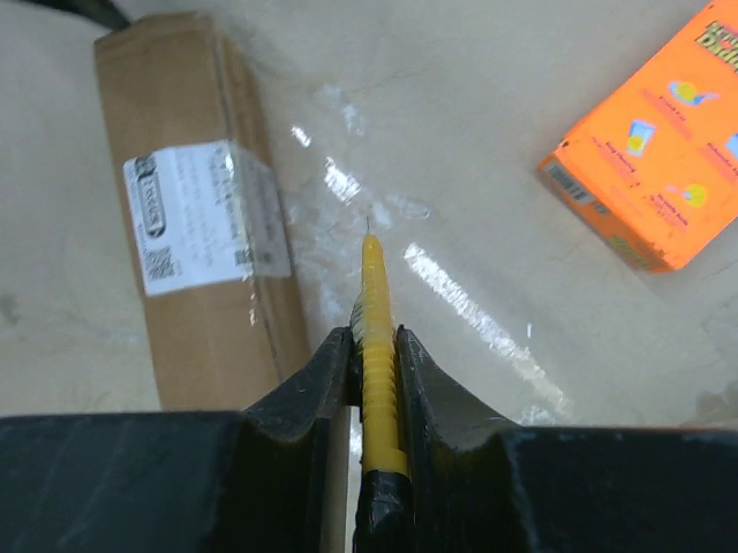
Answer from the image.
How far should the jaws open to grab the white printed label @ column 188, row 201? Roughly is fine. About 85 mm.
